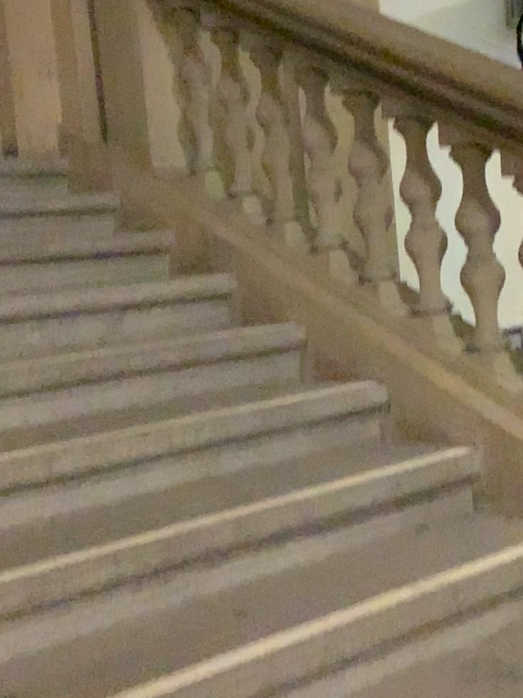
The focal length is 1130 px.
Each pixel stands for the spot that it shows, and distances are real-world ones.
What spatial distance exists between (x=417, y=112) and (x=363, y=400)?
2.56 ft

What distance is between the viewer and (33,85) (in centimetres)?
422

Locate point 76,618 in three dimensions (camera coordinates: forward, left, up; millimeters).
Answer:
(2050, 333, -483)

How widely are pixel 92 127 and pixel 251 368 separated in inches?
58.7

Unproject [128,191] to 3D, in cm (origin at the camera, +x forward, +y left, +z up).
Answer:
(391, 46, 54)

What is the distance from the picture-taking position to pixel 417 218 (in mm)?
3121

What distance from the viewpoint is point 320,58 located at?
3301mm

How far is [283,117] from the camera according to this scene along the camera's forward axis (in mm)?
3490

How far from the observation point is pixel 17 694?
6.12ft

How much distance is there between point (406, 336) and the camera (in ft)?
10.0

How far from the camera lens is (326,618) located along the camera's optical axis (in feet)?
6.97

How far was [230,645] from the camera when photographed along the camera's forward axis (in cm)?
206

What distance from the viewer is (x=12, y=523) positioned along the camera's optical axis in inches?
88.4

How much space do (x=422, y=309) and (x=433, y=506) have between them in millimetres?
664

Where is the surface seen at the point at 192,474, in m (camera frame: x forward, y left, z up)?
(2.56, 0.15, -0.28)
